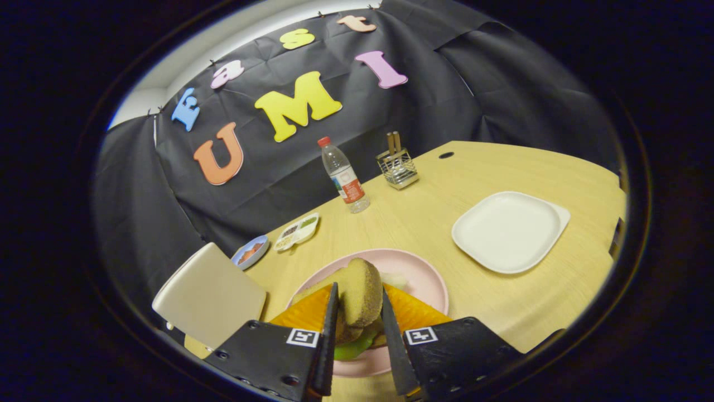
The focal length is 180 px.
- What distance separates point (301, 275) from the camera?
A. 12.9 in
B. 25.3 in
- A
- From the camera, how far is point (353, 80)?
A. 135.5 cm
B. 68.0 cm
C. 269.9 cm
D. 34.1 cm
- B
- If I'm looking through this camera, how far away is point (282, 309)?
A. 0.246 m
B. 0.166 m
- A
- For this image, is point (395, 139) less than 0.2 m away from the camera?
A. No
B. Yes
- A
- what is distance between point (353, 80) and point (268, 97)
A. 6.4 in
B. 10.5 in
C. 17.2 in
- C
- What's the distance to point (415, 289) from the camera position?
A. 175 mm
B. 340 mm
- A
